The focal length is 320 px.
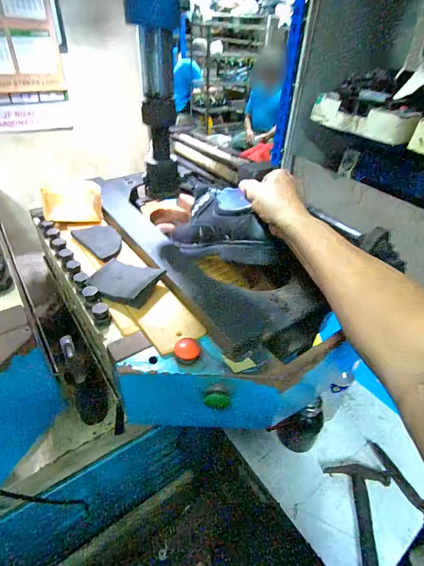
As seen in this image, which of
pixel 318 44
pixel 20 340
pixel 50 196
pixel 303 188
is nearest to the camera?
pixel 20 340

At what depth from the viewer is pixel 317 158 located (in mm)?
2053

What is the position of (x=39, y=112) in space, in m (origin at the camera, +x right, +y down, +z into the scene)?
(-0.374, -0.371, 0.698)

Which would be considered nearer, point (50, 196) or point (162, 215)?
point (50, 196)

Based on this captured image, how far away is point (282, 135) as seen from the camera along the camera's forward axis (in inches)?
81.48

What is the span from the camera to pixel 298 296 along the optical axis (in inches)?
18.88

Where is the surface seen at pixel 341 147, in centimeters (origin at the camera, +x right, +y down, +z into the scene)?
(75.6, -79.3, 187.9)

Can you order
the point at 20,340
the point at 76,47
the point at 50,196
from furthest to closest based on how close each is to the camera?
the point at 76,47 > the point at 50,196 > the point at 20,340

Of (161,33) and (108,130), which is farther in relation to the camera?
(108,130)

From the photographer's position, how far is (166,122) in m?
0.465

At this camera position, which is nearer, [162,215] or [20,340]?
[20,340]

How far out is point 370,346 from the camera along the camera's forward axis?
0.335 m

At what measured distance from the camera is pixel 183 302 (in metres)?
0.485

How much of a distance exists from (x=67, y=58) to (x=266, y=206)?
573mm

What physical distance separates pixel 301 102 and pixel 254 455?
197.7 cm

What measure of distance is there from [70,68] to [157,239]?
16.29 inches

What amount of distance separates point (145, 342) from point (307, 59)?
2.050m

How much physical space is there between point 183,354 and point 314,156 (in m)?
2.019

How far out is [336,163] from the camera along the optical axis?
77.09 inches

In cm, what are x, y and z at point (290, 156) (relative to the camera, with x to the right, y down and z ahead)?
(53.0, -85.1, 216.0)

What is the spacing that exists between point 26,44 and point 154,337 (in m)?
0.636

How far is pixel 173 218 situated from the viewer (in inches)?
30.15

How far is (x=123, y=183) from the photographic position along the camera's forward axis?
31.48 inches
